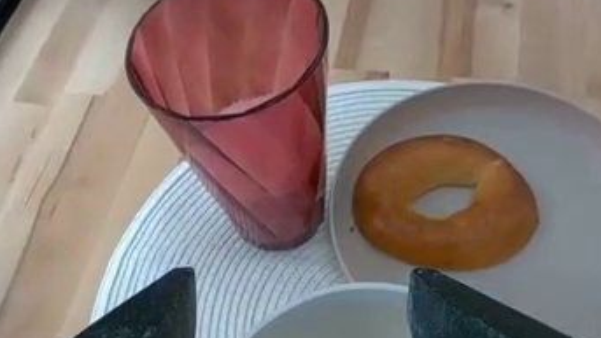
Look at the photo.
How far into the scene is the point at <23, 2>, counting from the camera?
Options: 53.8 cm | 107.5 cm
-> 53.8 cm
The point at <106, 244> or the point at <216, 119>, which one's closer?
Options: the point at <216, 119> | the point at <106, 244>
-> the point at <216, 119>
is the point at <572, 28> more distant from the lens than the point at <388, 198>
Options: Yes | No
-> Yes
